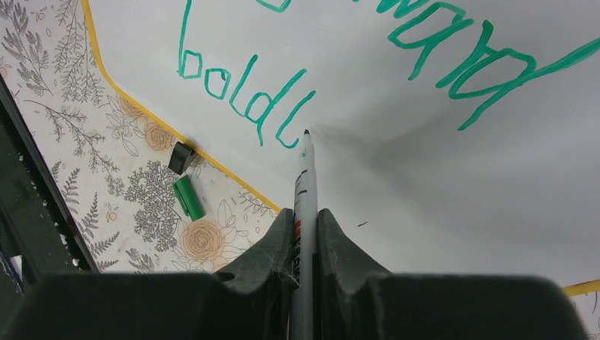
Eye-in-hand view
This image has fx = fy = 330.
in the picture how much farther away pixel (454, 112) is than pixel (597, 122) 2.6 cm, approximately.
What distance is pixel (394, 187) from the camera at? That's 18.6 cm.
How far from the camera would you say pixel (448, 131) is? 14.7 cm.
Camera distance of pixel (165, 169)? It's roughly 30.9 cm from the lens.
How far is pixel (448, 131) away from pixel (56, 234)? About 36.1 cm.
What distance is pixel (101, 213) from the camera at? Pixel (101, 213) sits about 31.6 cm away.
